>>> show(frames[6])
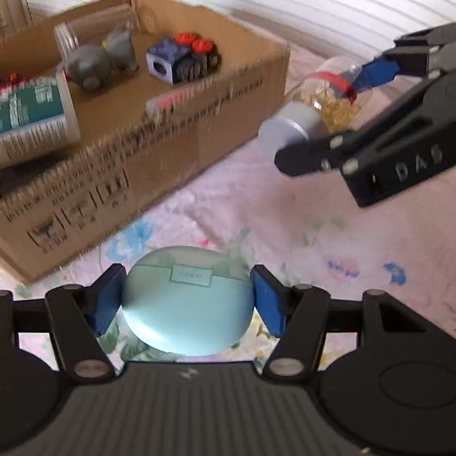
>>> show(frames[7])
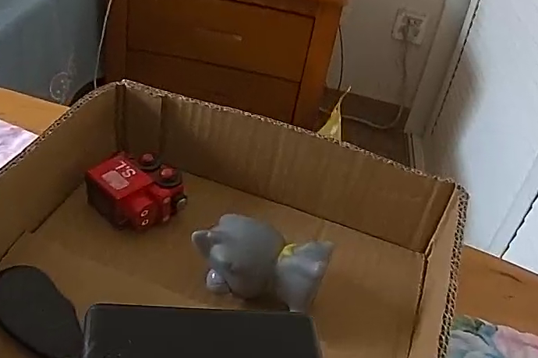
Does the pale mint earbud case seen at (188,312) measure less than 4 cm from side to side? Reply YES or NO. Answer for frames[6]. NO
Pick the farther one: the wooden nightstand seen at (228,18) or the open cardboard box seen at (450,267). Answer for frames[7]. The wooden nightstand
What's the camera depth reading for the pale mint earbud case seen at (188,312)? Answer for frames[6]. 12.7 cm
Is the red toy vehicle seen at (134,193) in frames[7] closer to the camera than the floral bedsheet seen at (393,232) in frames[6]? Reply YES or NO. NO
